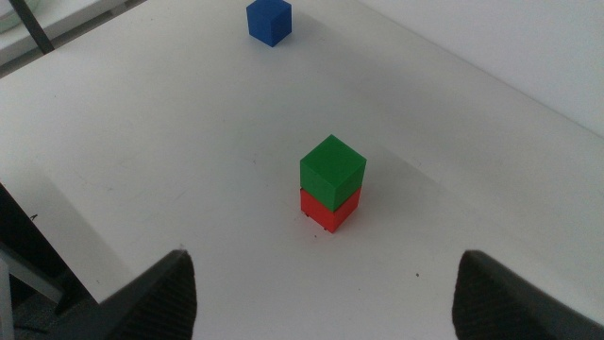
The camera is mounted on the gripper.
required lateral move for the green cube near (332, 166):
Right
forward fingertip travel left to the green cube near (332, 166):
30 centimeters
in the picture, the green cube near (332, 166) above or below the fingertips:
Above
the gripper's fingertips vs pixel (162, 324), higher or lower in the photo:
Higher
